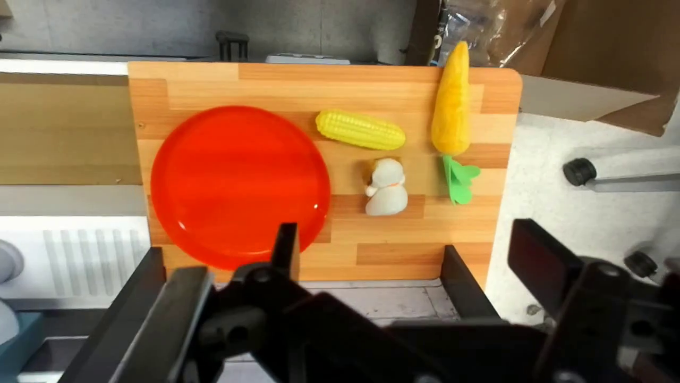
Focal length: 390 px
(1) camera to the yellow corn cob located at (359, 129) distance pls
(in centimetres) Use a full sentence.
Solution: Relative to the camera, the yellow corn cob located at (359, 129) sits at a depth of 37.8 centimetres.
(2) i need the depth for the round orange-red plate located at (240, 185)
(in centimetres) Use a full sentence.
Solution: In this image, the depth of the round orange-red plate located at (240, 185) is roughly 42.0 centimetres.
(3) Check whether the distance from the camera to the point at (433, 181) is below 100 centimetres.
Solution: Yes
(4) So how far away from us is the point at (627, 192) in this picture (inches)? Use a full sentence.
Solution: The distance from the camera to the point at (627, 192) is 42.1 inches.
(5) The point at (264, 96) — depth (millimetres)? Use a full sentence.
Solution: The distance from the camera to the point at (264, 96) is 390 millimetres.
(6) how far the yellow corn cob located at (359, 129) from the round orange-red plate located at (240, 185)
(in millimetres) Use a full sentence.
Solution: The yellow corn cob located at (359, 129) and the round orange-red plate located at (240, 185) are 144 millimetres apart.
